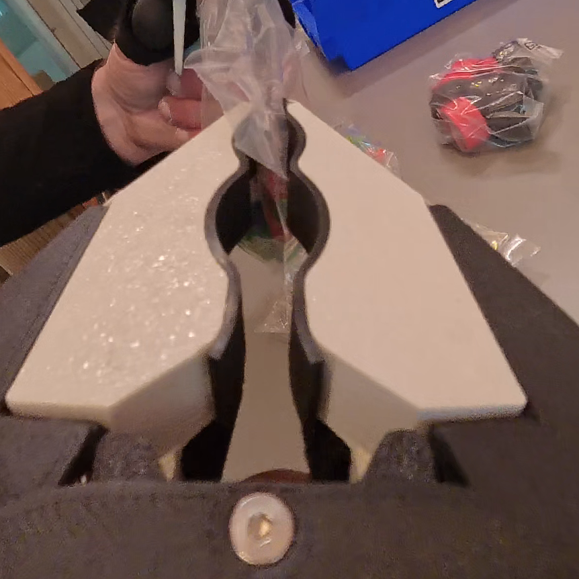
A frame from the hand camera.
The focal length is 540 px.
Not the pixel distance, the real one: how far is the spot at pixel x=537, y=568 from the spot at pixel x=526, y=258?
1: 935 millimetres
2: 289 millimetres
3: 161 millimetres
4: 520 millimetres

2: 289 millimetres

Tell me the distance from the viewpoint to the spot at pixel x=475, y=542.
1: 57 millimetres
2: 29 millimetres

1: 57 millimetres

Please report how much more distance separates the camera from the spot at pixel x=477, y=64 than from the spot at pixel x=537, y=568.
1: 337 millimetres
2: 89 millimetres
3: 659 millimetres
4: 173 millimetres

1: 337 millimetres

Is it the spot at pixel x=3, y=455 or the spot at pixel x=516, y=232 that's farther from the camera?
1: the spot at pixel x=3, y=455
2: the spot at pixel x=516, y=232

2: the spot at pixel x=516, y=232

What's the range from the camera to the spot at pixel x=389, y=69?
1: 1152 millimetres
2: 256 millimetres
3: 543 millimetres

3: 543 millimetres

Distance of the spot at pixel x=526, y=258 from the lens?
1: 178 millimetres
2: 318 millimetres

2: 318 millimetres

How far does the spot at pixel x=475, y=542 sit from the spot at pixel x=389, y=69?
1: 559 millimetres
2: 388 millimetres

1: 559 millimetres

